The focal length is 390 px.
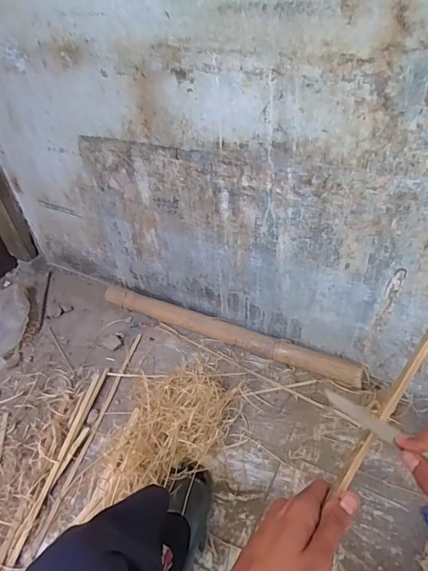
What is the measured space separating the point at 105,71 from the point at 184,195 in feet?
1.08

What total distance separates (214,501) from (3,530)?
1.617 feet

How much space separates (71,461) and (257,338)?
60.4 cm

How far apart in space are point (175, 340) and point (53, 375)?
39.4 centimetres

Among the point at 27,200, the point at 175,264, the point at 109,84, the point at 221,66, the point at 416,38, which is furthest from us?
the point at 27,200

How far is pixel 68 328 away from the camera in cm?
138.4

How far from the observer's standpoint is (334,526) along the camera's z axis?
0.34 m

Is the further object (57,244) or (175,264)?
(57,244)

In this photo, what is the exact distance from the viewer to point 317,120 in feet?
2.42

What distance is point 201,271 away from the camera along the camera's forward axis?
1.20 metres

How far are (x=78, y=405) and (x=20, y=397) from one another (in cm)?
20.1

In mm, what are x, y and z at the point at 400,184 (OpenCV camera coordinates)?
(352, -191, 742)

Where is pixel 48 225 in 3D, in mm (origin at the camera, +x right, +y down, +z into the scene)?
(-609, -220, 1451)

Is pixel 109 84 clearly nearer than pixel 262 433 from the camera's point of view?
Yes

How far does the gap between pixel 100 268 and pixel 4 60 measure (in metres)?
0.70

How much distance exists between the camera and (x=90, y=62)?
0.89 metres

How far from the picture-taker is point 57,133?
110.1cm

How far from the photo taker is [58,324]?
139.5 cm

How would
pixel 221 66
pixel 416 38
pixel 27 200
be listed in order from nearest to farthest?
pixel 416 38
pixel 221 66
pixel 27 200

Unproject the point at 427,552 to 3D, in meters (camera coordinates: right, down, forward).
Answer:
(0.443, 0.554, 0.819)

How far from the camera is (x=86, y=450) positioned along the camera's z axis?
1031mm

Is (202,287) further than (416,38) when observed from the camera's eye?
Yes

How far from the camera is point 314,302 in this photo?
1.05 metres
